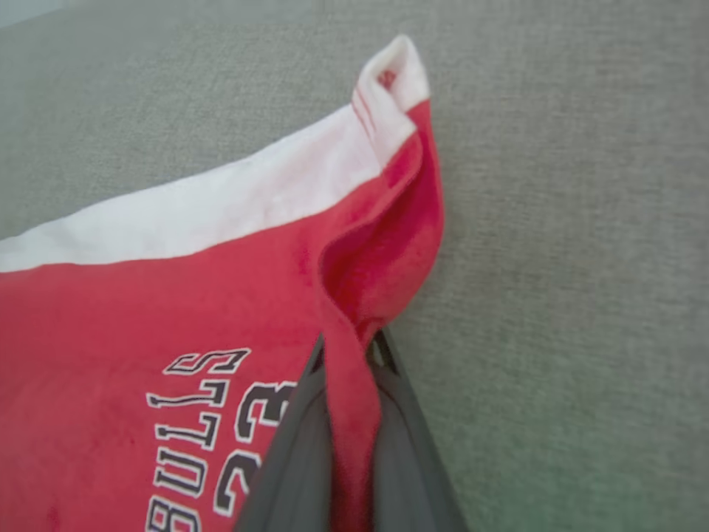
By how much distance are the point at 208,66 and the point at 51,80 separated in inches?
5.67

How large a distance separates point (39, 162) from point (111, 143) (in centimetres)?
6.0

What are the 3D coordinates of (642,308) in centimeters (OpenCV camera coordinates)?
(7.8, 1.1, 9.6)

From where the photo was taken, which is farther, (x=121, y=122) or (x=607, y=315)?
(x=121, y=122)

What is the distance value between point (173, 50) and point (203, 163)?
0.090m

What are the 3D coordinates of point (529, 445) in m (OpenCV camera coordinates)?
(0.047, 0.048, 0.096)

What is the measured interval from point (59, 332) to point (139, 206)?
61 millimetres

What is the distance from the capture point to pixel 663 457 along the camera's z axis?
87 millimetres

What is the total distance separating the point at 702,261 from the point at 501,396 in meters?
0.065

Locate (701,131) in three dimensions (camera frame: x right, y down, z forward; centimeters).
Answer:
(10.3, -4.0, 10.4)

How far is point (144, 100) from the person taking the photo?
191 millimetres

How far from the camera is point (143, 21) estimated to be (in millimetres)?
225

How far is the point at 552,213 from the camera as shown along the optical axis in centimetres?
10.9

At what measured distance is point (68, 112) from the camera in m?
0.214

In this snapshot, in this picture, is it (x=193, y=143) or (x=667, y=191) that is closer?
(x=667, y=191)

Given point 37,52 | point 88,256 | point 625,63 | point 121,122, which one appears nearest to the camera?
point 625,63

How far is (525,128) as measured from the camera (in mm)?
120

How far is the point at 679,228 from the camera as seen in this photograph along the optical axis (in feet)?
0.322

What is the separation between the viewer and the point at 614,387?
9.3 centimetres

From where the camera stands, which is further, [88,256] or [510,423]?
[88,256]

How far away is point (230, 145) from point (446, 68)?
94 mm

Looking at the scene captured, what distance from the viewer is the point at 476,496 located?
97 mm

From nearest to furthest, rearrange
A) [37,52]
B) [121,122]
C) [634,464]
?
[634,464] → [121,122] → [37,52]
